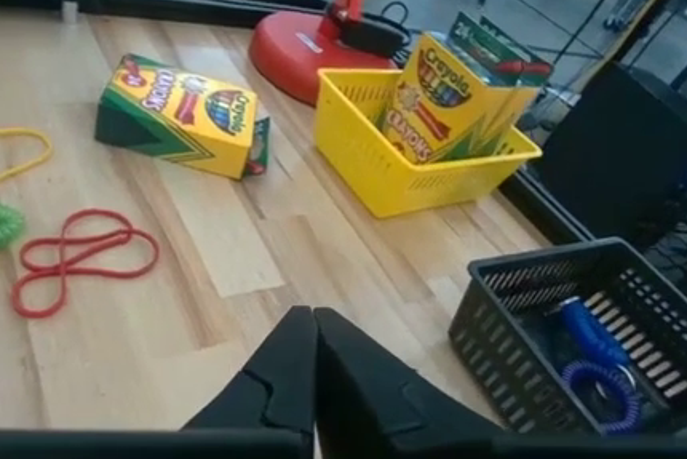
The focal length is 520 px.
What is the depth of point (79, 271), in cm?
25.4
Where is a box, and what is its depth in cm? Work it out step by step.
Location: (176, 115)
Edges: (103, 94), (267, 140)
Size in the image = √((267 − 103)² + (140 − 94)²) = 170 px
Physical size ≈ 11.4 cm
Distance = focal length × physical size ÷ size in the image = 520 × 11.4 ÷ 170 = 34.9 cm
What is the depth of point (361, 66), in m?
0.481
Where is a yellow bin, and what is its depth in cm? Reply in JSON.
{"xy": [397, 186], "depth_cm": 33.8}
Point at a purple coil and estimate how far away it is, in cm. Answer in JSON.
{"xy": [582, 371], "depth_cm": 30.5}
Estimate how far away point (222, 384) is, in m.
0.238
